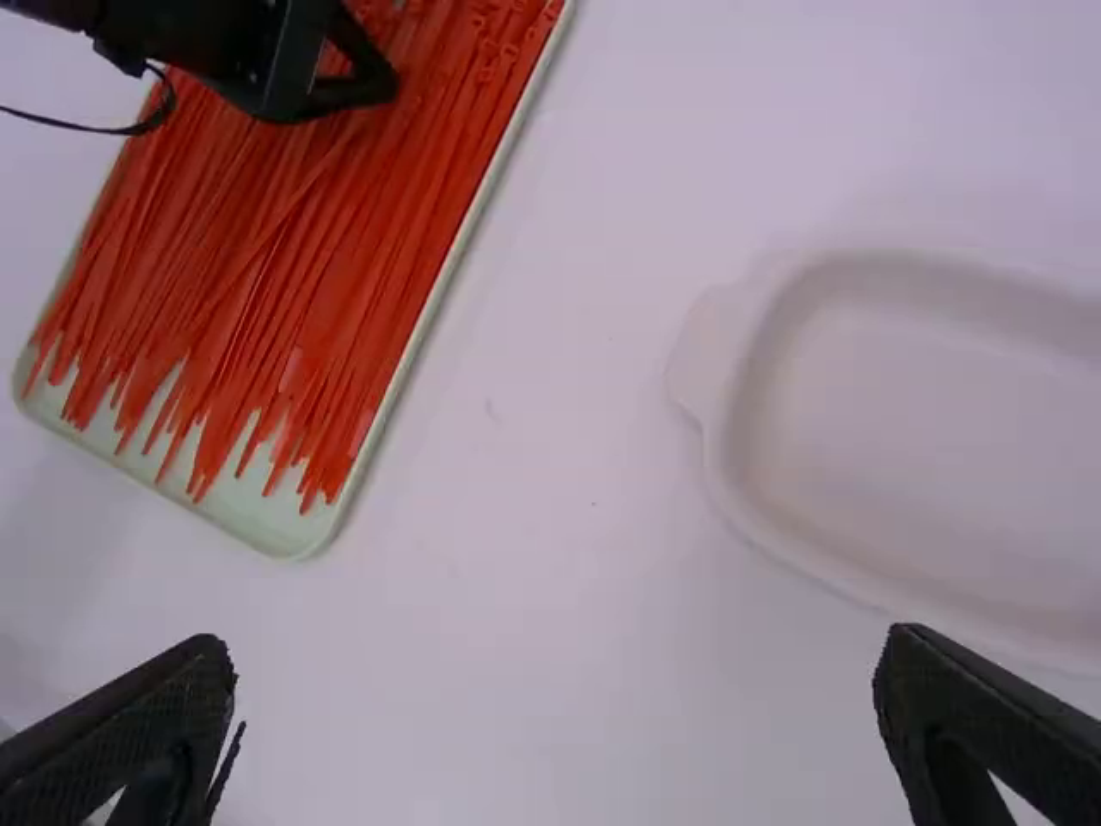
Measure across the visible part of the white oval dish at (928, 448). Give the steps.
True span ≈ 14.8 cm
Opposite edges: (883, 248), (883, 608)
Span in the image = 608 - 248 = 360 px
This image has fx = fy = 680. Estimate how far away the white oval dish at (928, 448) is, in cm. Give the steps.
Distance from the camera = focal length · true span / span in the image = 680 · 14.8 / 360 = 28.0 cm
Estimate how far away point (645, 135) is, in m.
0.359
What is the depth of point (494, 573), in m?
0.339
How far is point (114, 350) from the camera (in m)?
0.423
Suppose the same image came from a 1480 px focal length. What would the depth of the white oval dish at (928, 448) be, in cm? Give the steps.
Distance from the camera = focal length · true span / span in the image = 1480 · 14.8 / 360 = 60.8 cm
